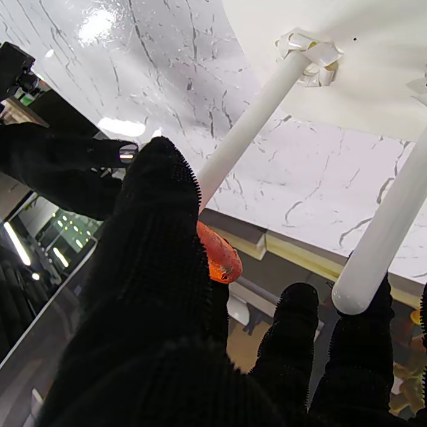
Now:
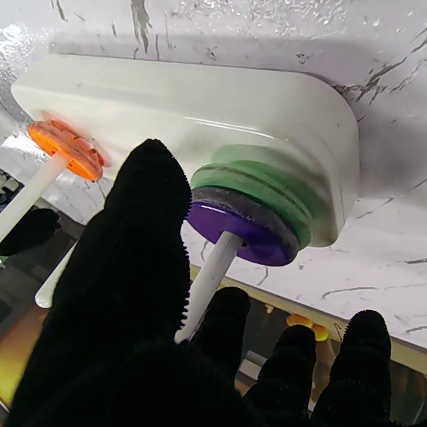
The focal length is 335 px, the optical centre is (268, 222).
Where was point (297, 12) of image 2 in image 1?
out of view
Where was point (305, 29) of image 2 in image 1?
out of view
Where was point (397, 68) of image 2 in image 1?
out of view
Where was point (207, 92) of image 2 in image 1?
out of view
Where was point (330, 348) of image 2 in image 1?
out of view
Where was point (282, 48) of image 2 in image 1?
out of view
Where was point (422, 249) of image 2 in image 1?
out of view
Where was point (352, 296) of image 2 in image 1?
out of view
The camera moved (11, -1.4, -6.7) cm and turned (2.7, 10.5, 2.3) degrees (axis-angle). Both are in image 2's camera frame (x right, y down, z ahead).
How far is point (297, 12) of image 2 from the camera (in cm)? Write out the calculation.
Match in image 1: out of view, so can't triangulate
Estimated depth ≈ 11.0 cm
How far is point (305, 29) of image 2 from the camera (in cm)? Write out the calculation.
Match in image 1: out of view, so can't triangulate
Estimated depth ≈ 11.3 cm
